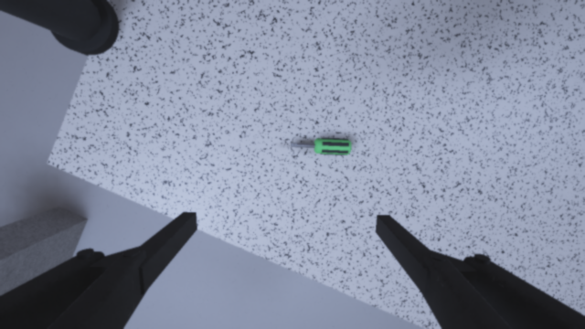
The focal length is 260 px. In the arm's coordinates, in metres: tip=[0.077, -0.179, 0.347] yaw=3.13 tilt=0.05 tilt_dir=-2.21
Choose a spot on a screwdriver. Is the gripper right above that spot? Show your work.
Screwdriver: pixel (327, 146)
Where the gripper would land: (282, 157)
Gap right in the picture ≈ 0.069 m
Gap up in the picture ≈ 0.021 m
Picture right, in the arm's axes = (cos(yaw), sin(yaw)) = (cos(3.13), sin(3.13)) = (-1.000, 0.012)
Picture up, in the arm's axes = (-sin(yaw), cos(yaw)) = (-0.012, -1.000)
Move = gap right × picture right + gap up × picture up = 0.069 × (-1.000, 0.012) + 0.021 × (-0.012, -1.000) = (-0.069, -0.020) m
New position = tip + move = (0.077, -0.179) + (-0.069, -0.020) = (0.008, -0.199) m
Distance to move = √((-0.069)² + (-0.020)²) = 0.072 m
Lined up (within 0.02 m)? 0.072 ≥ 0.02, so no
